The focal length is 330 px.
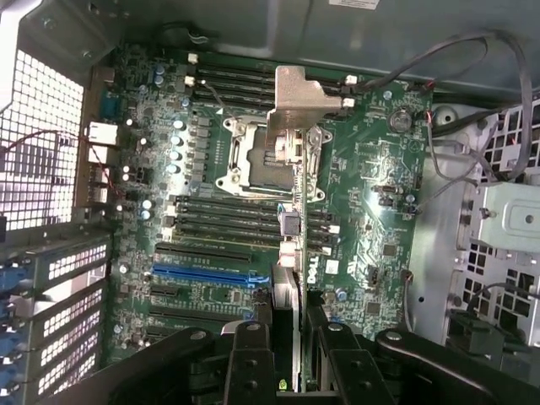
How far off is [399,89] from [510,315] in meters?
0.219

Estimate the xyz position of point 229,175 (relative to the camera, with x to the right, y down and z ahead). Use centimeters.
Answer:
(-3.7, -2.9, 31.1)

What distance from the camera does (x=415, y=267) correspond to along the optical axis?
337mm

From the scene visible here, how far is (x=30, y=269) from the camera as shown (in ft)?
0.678

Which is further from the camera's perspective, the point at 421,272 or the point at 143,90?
the point at 421,272

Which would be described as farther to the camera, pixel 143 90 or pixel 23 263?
pixel 143 90

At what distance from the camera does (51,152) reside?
0.241 metres

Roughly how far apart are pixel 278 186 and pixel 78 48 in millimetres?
189

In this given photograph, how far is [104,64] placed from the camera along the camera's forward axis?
0.285 m

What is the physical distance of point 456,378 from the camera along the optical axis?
3.31 inches

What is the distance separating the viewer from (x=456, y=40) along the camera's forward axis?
0.738 feet

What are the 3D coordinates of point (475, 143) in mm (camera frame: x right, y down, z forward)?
(212, -64, 337)

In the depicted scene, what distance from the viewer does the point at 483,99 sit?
328 millimetres

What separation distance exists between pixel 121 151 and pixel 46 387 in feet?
0.643

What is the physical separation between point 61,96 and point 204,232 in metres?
0.157

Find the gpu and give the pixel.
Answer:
(298, 110)

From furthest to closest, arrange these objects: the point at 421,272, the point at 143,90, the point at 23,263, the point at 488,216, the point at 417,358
the point at 421,272 > the point at 143,90 > the point at 488,216 > the point at 23,263 > the point at 417,358

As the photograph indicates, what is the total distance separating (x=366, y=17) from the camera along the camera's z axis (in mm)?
222
